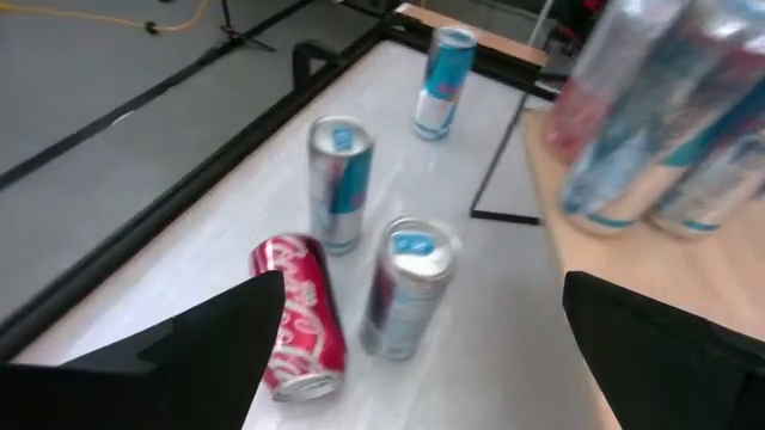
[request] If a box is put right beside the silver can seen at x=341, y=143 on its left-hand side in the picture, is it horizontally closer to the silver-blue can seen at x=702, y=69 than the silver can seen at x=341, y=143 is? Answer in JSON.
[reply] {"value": "no"}
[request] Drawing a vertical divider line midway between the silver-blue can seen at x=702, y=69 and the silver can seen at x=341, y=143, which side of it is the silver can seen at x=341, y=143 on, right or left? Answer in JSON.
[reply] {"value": "left"}
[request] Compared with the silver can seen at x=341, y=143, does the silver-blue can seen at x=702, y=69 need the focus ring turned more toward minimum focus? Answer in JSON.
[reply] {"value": "yes"}
